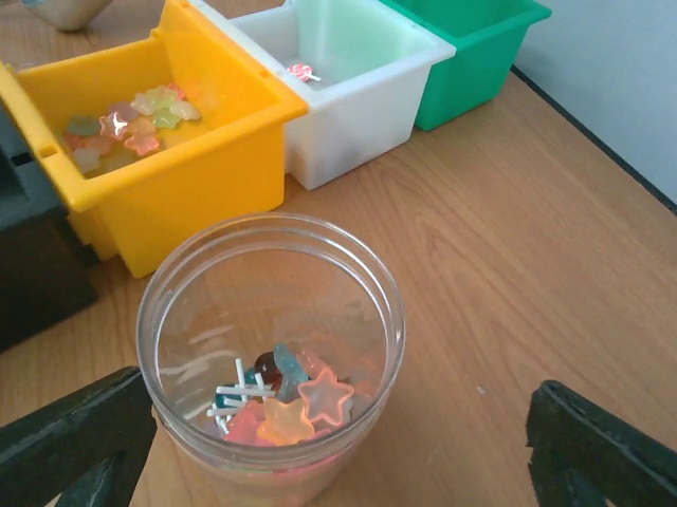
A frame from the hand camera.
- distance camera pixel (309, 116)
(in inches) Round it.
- Its depth is about 9 inches.
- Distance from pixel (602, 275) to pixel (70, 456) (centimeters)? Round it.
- They're about 30 centimeters apart.
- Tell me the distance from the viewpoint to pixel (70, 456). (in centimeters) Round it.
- 7 centimeters.
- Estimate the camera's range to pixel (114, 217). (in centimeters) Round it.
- Depth: 19 centimeters.
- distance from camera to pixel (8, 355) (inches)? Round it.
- That's 8 inches.
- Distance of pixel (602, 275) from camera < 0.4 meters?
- Yes.
